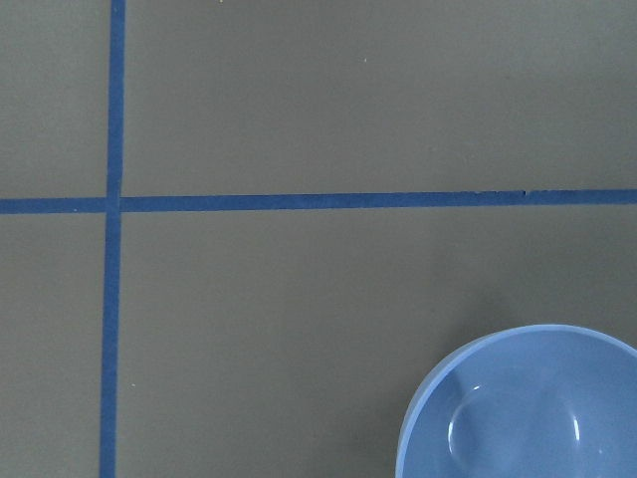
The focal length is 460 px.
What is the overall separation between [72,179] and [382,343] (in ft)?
0.745

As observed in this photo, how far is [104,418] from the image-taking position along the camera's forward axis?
29.0cm

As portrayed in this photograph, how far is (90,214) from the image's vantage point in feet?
0.981

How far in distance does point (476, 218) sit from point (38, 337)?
0.291m

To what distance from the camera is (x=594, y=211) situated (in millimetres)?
301

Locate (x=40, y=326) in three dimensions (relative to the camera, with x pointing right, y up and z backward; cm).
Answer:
(-17.8, -5.4, -29.4)

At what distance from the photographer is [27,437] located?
290 millimetres

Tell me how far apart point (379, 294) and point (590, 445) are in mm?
153

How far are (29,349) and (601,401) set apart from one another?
35.1 cm

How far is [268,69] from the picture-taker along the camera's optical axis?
0.306 metres

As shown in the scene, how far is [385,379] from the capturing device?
294 millimetres

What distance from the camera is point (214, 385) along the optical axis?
29.3 cm

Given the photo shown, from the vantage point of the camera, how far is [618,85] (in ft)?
1.007

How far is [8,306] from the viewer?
295mm

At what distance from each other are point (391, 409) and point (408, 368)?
0.028 meters

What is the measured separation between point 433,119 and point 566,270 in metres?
0.130

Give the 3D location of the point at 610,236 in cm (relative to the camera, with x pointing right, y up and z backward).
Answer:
(19.0, 0.3, -30.0)

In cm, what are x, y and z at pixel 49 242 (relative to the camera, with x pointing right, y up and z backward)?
(-17.4, -0.1, -29.8)
